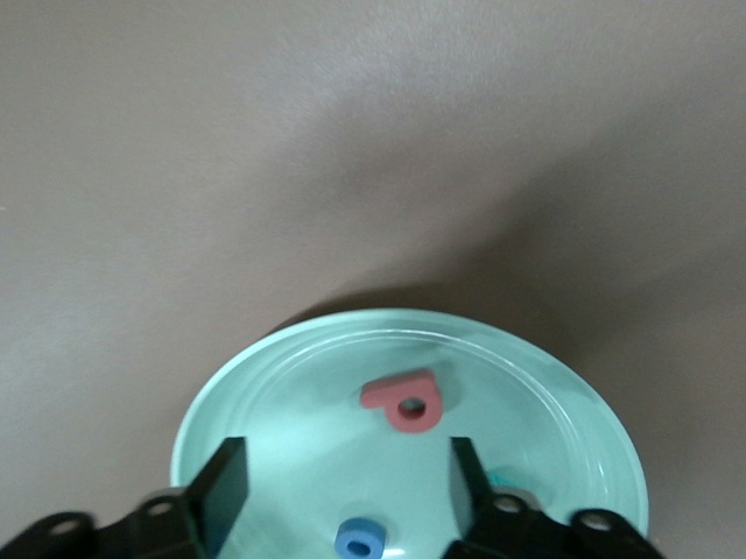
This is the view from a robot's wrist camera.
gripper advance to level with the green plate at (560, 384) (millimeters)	6
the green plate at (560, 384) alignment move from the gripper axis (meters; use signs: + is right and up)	[0.079, 0.024]
